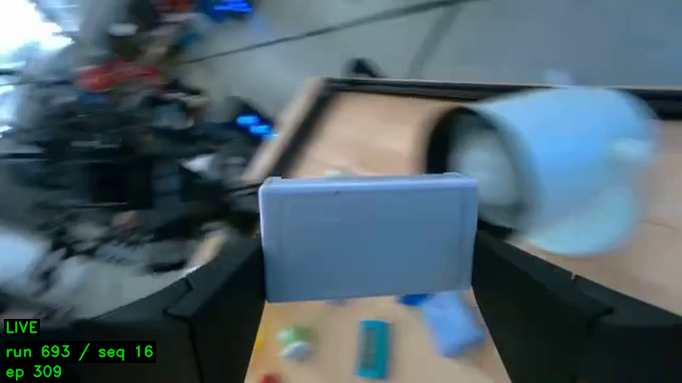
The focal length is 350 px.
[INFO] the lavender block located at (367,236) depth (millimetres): 98
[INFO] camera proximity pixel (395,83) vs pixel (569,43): pixel (395,83)
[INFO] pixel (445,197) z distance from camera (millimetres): 98
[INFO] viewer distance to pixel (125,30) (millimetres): 4406
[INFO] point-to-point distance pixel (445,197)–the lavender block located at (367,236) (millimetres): 25
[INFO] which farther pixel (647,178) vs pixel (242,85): pixel (242,85)
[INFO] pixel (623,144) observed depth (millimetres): 242
